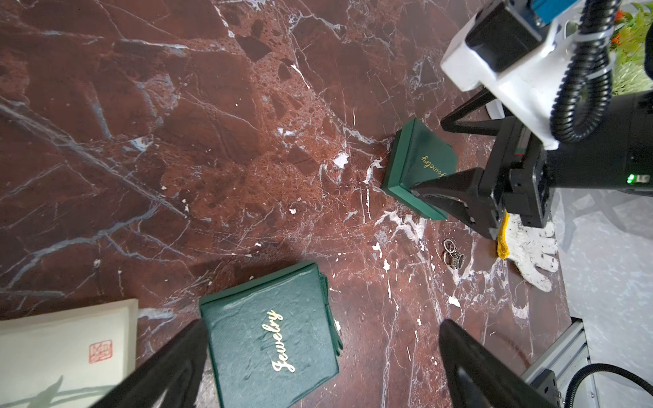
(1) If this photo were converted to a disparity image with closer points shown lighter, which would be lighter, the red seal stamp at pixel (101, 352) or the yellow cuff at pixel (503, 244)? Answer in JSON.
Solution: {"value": "the red seal stamp"}
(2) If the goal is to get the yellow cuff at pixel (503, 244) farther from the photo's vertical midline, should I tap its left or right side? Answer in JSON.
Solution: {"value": "left"}
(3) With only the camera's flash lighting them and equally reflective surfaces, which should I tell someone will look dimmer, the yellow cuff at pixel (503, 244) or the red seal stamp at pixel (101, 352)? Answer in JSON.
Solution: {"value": "the yellow cuff"}
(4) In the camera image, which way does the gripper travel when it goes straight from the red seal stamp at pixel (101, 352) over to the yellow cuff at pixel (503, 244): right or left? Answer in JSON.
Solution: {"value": "right"}
